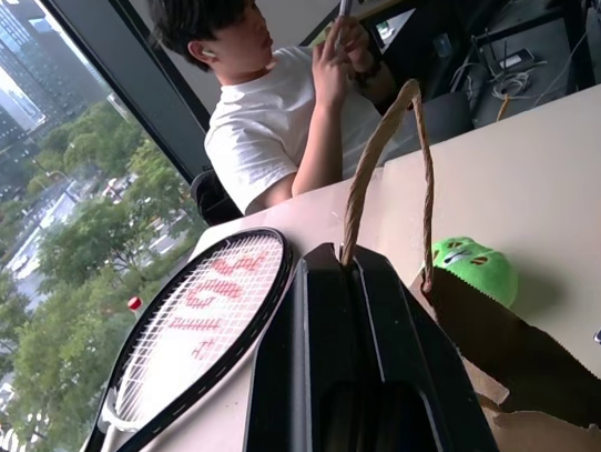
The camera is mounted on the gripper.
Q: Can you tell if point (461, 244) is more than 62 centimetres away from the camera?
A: no
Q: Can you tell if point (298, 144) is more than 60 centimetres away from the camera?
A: yes
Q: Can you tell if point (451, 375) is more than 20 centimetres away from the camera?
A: no
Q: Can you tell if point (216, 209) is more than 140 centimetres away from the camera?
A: no
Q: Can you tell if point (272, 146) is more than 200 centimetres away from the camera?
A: no
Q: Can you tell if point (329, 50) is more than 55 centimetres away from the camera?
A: yes
